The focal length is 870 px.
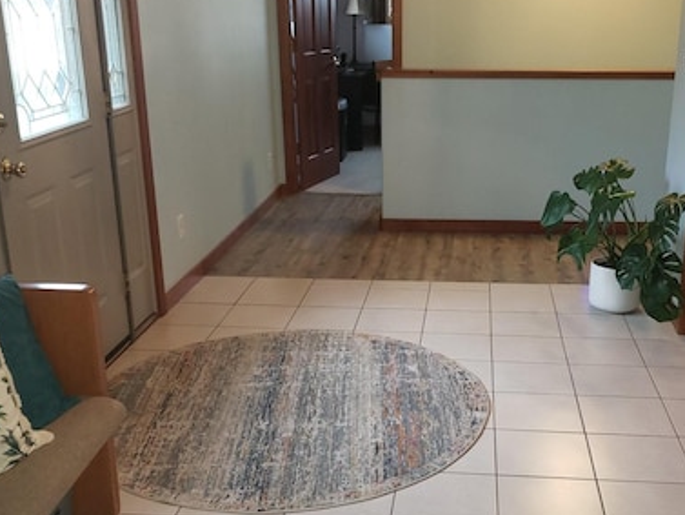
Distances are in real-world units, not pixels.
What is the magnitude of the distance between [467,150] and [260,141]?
1.50 metres

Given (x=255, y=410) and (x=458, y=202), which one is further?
(x=458, y=202)

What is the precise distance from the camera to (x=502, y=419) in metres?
3.04

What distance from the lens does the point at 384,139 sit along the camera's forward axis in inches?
217

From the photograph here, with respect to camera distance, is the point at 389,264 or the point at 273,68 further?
the point at 273,68

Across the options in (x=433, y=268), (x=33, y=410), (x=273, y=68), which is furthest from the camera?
(x=273, y=68)

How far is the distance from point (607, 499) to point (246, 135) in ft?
12.5

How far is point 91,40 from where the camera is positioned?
138 inches

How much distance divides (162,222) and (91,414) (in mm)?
2114

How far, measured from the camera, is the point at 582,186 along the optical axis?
4.04 metres

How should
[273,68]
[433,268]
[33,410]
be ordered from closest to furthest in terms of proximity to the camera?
[33,410]
[433,268]
[273,68]

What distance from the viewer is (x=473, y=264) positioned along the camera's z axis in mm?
4927

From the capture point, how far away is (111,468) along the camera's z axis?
7.82 feet

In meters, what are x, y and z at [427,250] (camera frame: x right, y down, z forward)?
(0.52, -0.04, 5.24)

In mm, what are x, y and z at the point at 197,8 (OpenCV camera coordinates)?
(-746, -1286, 4708)

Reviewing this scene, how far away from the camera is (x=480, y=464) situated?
273 centimetres

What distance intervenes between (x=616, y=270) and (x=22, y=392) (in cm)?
275

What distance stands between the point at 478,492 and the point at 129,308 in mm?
1930

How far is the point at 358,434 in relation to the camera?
9.71 feet

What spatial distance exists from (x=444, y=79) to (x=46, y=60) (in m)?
2.75

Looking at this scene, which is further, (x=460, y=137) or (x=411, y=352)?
(x=460, y=137)

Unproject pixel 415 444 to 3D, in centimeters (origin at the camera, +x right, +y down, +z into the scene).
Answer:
(24, 63, 287)

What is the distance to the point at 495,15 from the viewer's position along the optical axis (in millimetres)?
6316
